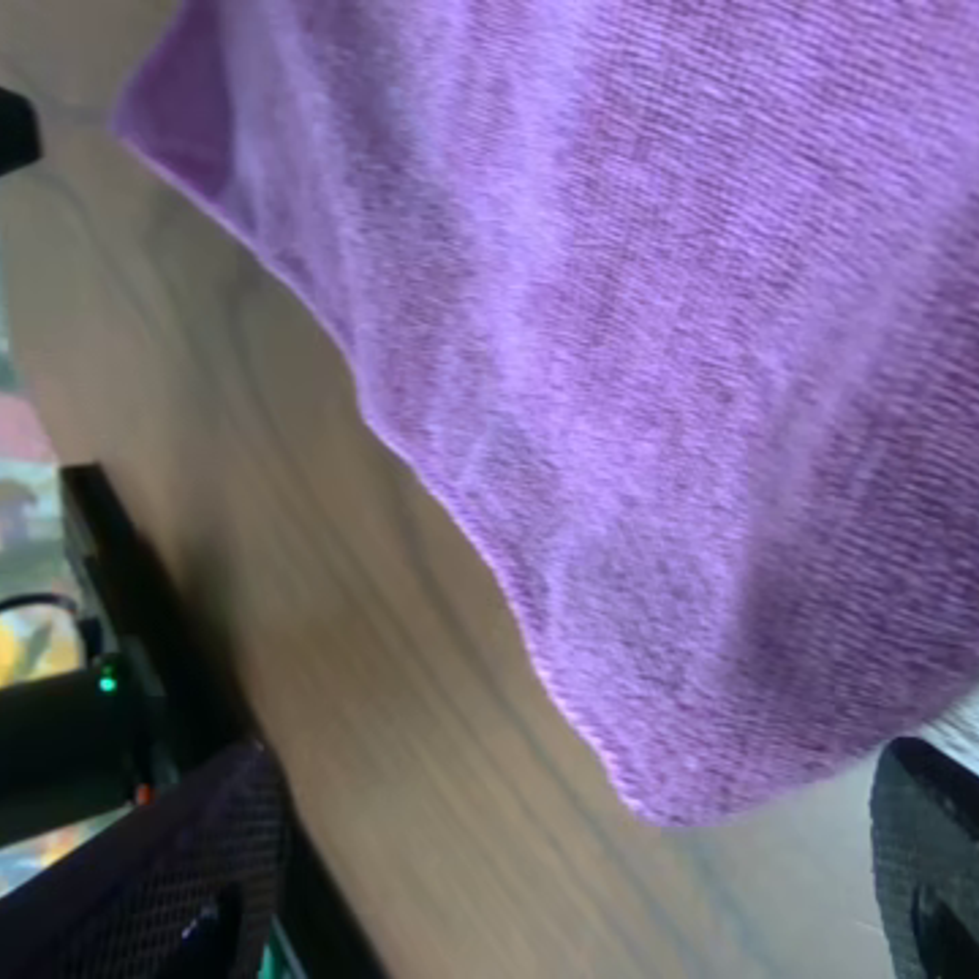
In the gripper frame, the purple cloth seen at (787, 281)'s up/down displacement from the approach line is 4.9 centimeters up.
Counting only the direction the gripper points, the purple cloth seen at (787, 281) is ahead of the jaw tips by 3.9 centimeters.
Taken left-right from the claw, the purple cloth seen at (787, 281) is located 2.8 centimeters to the right.
